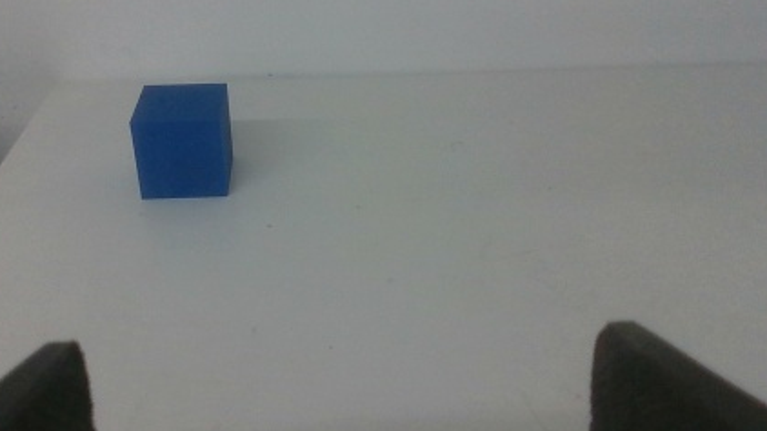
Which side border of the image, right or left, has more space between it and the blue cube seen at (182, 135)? Right
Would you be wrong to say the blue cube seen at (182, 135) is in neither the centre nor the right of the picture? No
